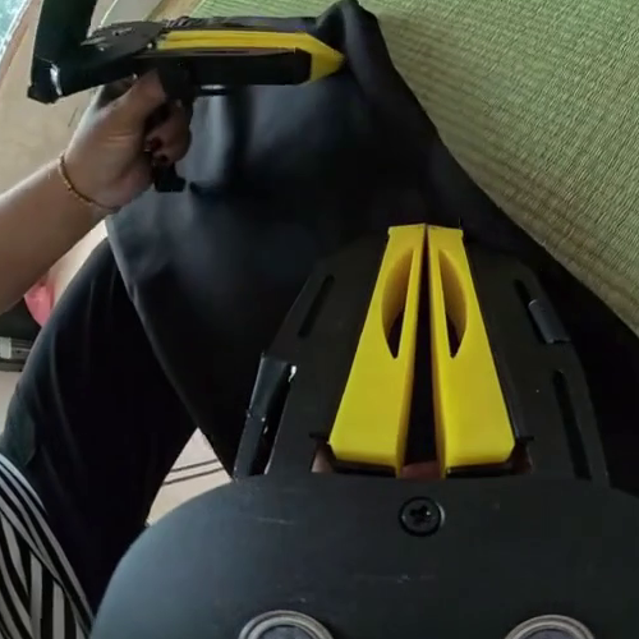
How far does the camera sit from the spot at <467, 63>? 0.171 metres.
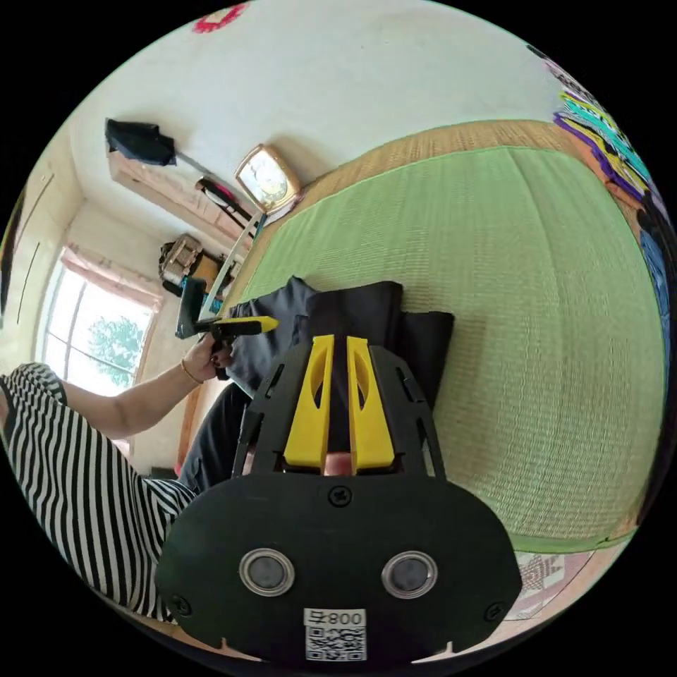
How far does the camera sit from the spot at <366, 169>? 0.522 metres.
